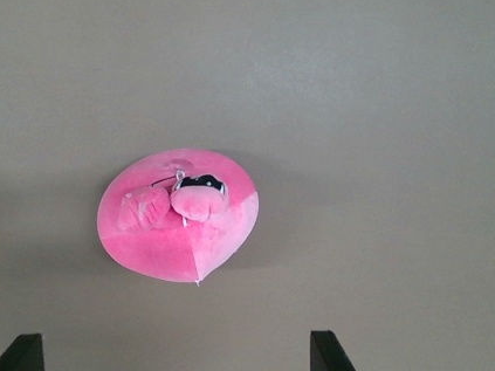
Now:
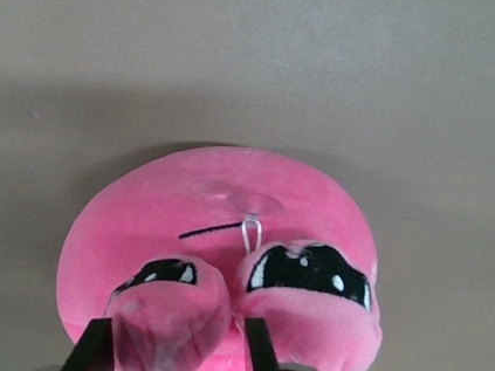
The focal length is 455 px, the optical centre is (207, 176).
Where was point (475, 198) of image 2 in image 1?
[318, 163]
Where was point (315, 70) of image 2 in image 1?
[218, 106]
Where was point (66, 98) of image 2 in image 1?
[90, 138]
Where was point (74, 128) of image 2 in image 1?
[96, 153]
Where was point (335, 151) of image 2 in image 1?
[236, 147]
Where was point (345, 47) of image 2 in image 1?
[231, 92]
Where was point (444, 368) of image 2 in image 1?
[325, 266]
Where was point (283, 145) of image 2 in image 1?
[208, 148]
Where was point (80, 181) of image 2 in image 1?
[102, 182]
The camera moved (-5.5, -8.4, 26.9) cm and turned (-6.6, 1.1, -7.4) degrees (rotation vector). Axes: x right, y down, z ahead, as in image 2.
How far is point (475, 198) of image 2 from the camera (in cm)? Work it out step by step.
Same point in image 1: (318, 163)
Lens distortion: small
Corrected for the turn = (318, 163) rotated by (6.6, -1.1, 7.4) degrees = (314, 124)
Disparity in x = 314 − 475 = -161 px
Pixels from centre = 314 − 207 = 107 px
Depth = (focal length × move right − pixels from centre × move ahead) / disparity = (455 × (-5.5) − 107 × 26.9) / (-161) = (-2502.5 − 2878.3) / (-161) = -5380.8 / (-161) = 33.4 cm
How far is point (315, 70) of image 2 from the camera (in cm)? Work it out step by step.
Same point in image 1: (218, 106)
Lens distortion: small
Corrected for the turn = (218, 106) rotated by (6.6, -1.1, 7.4) degrees = (222, 53)
Disparity in x = 222 − 315 = -93 px
Pixels from centre = 222 − 207 = 15 px
Depth = (focal length × move right − pixels from centre × move ahead) / disparity = (455 × (-5.5) − 15 × 26.9) / (-93) = (-2502.5 − 403.5) / (-93) = -2906 / (-93) = 31.2 cm
